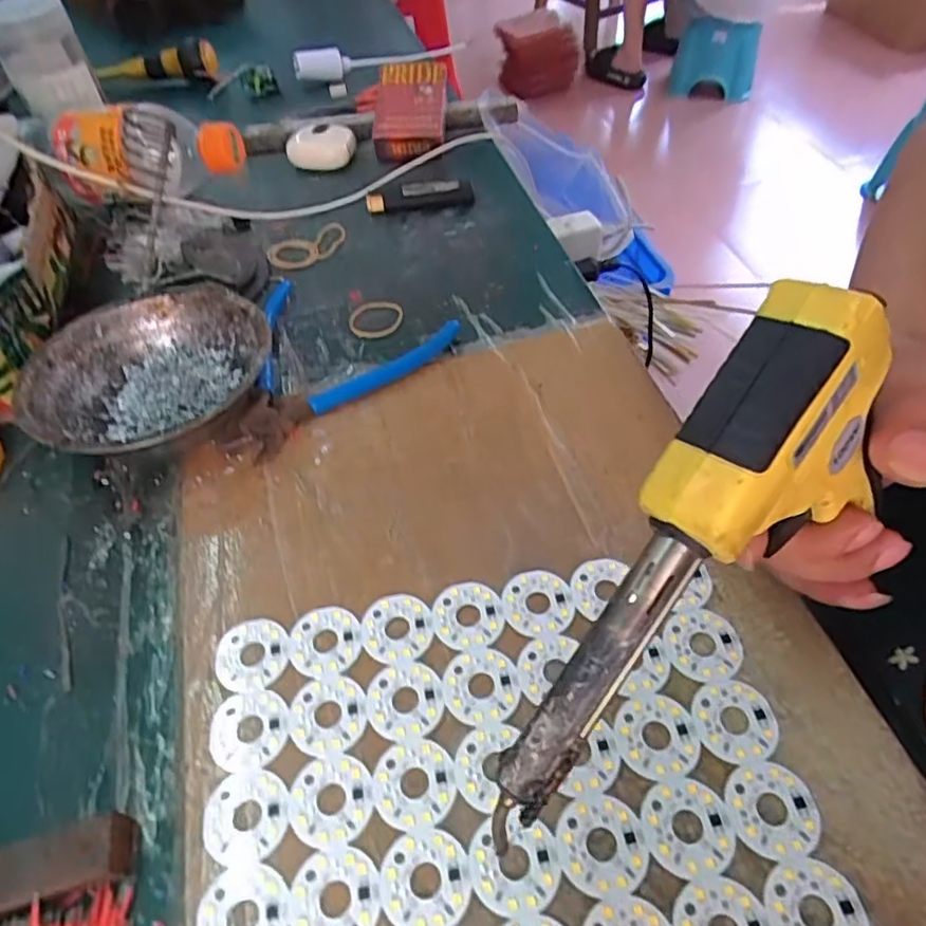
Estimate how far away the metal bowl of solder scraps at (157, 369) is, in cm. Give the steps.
Endpoints: (11, 406), (272, 341)
True size ~ 14.7 cm
Size in pixels = sqrt((272 - 11)**2 + (406 - 341)**2) = 269 px
Focal length ~ 650 px
Depth = focal length * true size / size in pixels = 650 * 14.7 / 269 = 35.5 cm
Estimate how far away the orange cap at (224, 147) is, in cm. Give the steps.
Endpoints: (220, 121), (220, 174)
True size ~ 3.6 cm
Size in pixels = 174 - 121 = 53 px
Depth = focal length * true size / size in pixels = 650 * 3.6 / 53 = 44.2 cm
